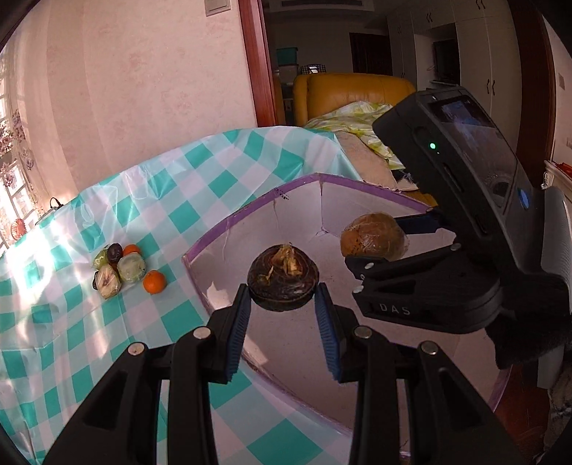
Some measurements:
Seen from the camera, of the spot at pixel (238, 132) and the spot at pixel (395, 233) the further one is the spot at pixel (238, 132).
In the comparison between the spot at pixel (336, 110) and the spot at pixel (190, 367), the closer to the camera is the spot at pixel (190, 367).
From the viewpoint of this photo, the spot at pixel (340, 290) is 0.299 m away.
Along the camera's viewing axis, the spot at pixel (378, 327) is 0.245 m out.
